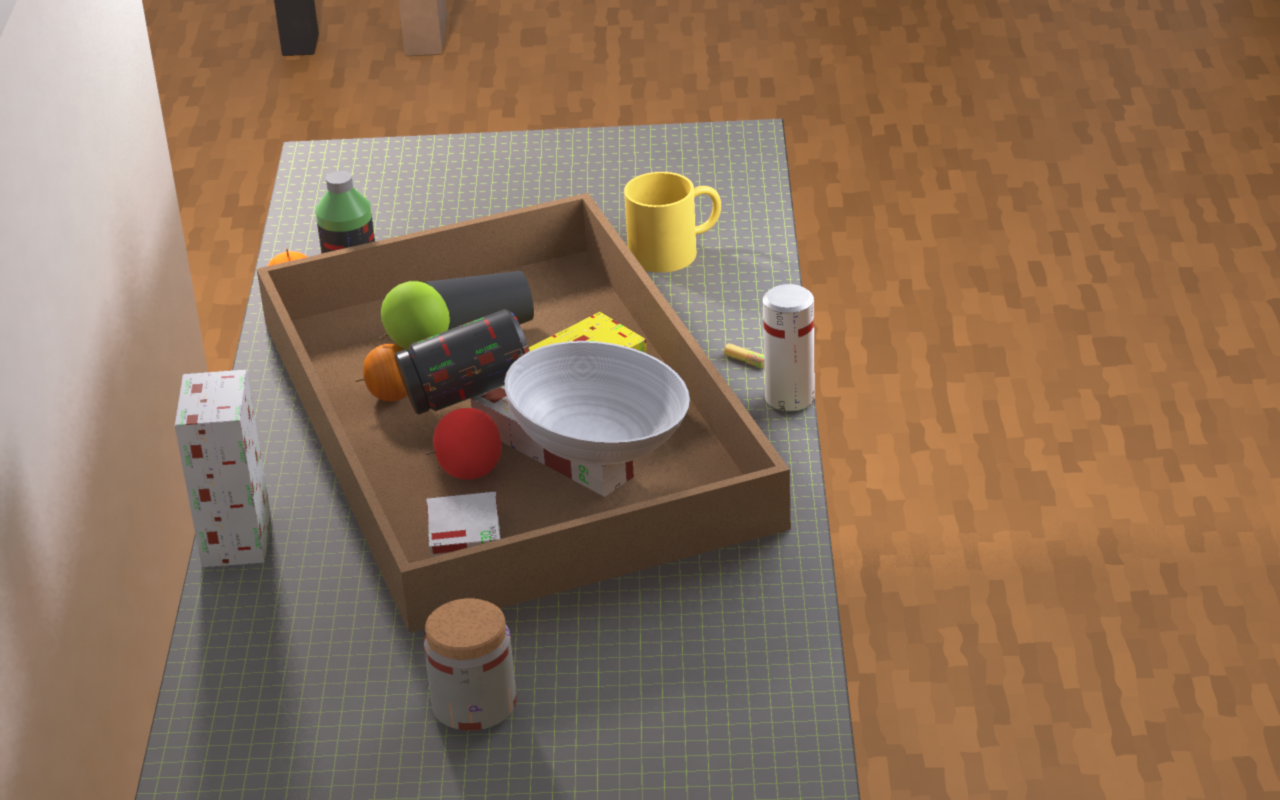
Any idea how far the jar at (x=461, y=361) is from the battery at (x=744, y=355)?
0.34 metres.
Depth estimate for the battery at (x=744, y=355), please.
2.75 metres.
Give me the depth of the mug at (x=665, y=220).
2.88 metres.
How much distance separates the camera from the jar at (x=461, y=361)?
2.59 metres.
Could you work out the distance between the box at (x=223, y=468) and the mug at (x=665, y=220)?
0.68 metres.
Which object, the surface at (x=403, y=279) or the box at (x=223, y=468), has more distance to the camera?
The surface at (x=403, y=279).
